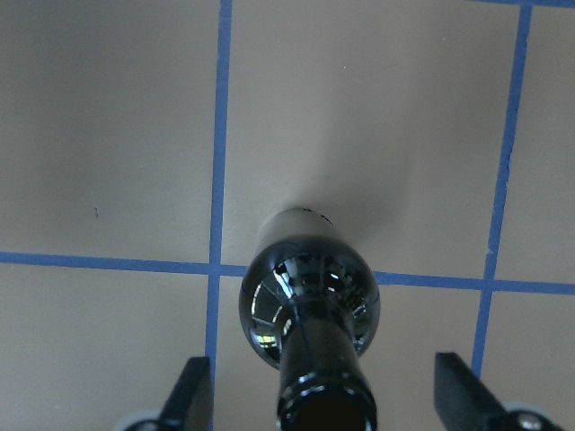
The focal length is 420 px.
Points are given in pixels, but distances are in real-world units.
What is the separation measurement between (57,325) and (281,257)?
0.894 feet

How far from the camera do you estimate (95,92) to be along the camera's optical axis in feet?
1.109

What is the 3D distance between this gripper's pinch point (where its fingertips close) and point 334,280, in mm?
44

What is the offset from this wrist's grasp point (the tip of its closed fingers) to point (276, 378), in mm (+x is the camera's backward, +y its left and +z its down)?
(-215, 26, 90)

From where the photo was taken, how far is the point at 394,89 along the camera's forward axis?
0.340m

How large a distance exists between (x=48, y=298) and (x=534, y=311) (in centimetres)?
42.9

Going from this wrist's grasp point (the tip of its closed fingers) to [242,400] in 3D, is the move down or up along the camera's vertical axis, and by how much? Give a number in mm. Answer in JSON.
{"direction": "down", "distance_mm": 112}

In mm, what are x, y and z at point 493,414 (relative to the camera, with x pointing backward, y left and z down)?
(-110, -53, 54)

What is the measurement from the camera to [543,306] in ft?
1.206

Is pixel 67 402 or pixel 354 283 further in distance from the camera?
pixel 67 402

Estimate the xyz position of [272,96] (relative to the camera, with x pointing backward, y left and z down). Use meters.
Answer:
(-0.340, 0.016, -0.095)

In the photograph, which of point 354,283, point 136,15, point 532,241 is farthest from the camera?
point 532,241

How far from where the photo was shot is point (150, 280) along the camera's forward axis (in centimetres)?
36.1

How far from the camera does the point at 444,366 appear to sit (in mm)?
139

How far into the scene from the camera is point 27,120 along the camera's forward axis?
1.118 feet

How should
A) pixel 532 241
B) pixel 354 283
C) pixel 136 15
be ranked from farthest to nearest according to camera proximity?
pixel 532 241, pixel 136 15, pixel 354 283

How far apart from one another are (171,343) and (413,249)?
229 mm

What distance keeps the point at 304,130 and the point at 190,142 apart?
95 mm

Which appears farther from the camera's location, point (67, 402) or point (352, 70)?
point (67, 402)

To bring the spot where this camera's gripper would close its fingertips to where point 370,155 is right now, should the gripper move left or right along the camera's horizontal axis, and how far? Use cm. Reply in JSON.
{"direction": "right", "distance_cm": 5.4}

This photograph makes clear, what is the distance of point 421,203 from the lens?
353mm

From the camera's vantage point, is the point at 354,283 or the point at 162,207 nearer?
the point at 354,283

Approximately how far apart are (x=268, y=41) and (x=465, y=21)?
0.160m

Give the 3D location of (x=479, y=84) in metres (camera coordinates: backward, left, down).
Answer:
(-0.340, -0.153, -0.105)

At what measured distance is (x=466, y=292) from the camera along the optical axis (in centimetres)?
36.5

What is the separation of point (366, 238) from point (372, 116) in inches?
4.05

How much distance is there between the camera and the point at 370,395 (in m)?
0.119
